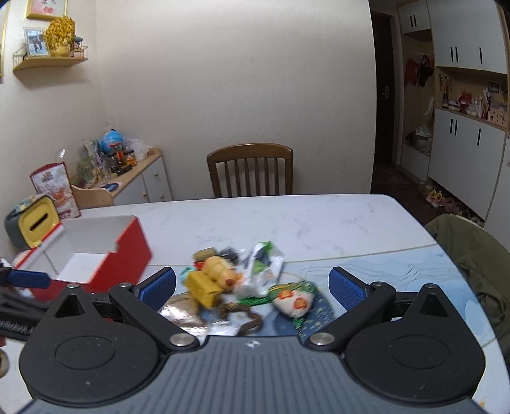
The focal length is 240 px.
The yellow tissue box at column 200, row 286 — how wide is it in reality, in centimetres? My estimate is 4.5 centimetres.
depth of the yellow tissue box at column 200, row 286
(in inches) 15.0 inches, roughly.
